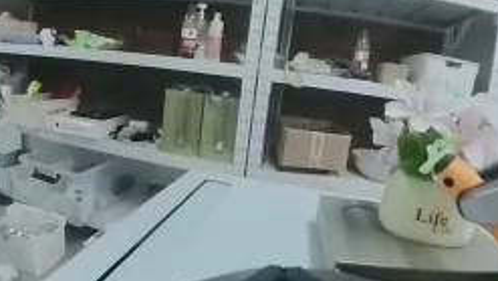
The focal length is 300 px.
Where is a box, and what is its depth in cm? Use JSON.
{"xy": [305, 142], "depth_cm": 121.8}
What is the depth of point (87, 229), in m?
1.457
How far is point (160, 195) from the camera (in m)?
0.492
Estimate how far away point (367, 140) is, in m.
1.808
